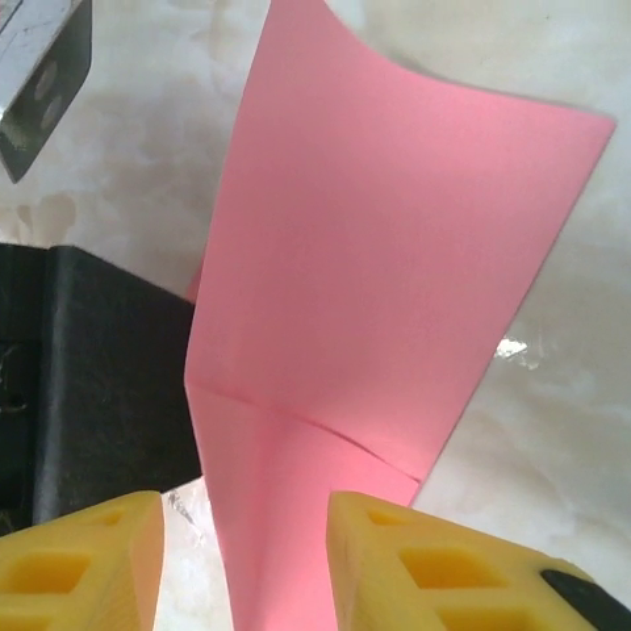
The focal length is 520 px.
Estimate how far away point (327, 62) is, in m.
0.15
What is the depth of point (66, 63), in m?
0.11
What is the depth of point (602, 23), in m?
0.12
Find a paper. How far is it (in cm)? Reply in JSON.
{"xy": [396, 203], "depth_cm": 14.1}
